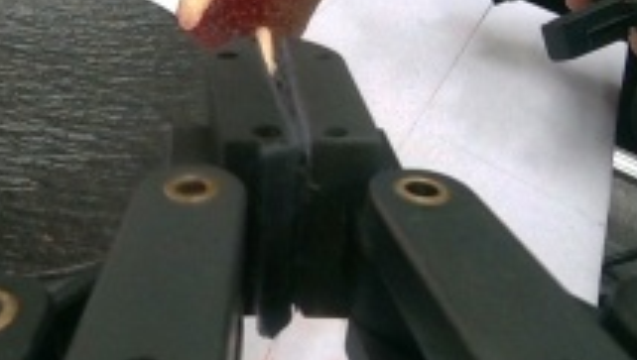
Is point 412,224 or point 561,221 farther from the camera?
point 561,221

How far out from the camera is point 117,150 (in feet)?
0.857

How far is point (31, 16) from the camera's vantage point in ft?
0.996

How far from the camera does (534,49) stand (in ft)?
1.598

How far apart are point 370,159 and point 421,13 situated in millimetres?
411

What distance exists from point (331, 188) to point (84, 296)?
1.45 inches

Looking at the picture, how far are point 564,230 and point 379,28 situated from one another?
0.183 meters

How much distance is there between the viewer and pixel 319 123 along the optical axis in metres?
0.093

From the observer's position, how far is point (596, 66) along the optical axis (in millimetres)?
497

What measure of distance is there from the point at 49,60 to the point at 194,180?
0.240m

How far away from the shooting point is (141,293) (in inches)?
2.47

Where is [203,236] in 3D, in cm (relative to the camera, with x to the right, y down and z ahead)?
(-1.3, 0.6, 7.2)

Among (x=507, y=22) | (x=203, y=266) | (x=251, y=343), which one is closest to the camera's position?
(x=203, y=266)

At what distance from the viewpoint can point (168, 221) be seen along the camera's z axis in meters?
0.074

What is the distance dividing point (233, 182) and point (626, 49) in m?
0.531

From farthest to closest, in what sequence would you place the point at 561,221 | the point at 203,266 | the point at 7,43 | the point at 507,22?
the point at 507,22
the point at 561,221
the point at 7,43
the point at 203,266

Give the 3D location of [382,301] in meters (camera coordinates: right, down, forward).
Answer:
(0.008, 0.015, 0.085)

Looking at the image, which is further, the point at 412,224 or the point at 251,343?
the point at 251,343

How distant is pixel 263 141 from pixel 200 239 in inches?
0.89

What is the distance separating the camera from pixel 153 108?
0.285 m

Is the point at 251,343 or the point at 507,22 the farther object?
the point at 507,22

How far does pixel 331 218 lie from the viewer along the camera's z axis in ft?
0.305

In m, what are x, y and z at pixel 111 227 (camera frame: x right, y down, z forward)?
(-0.073, 0.017, 0.222)
